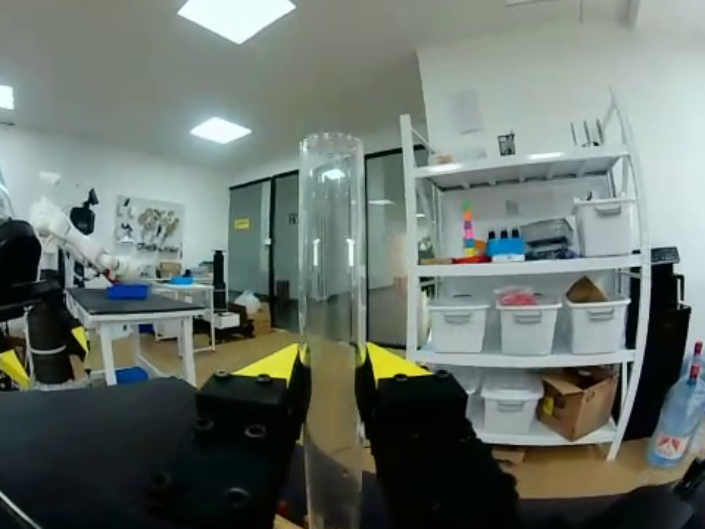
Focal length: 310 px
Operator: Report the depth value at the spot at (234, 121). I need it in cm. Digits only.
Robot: 334.8
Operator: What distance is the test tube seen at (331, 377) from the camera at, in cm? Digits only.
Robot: 9.3
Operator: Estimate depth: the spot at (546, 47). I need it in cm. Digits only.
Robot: 134.9
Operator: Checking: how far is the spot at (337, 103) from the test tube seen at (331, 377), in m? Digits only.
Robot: 3.373
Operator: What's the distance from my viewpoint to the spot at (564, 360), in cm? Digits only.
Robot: 106.4
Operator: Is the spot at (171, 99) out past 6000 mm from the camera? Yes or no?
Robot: no
